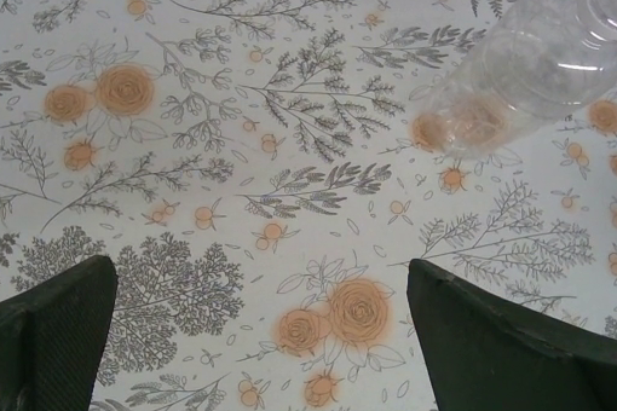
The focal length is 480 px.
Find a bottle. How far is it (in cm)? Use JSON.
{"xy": [559, 48], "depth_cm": 22.8}
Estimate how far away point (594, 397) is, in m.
0.063
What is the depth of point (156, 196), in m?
0.319
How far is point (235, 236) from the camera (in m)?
0.319
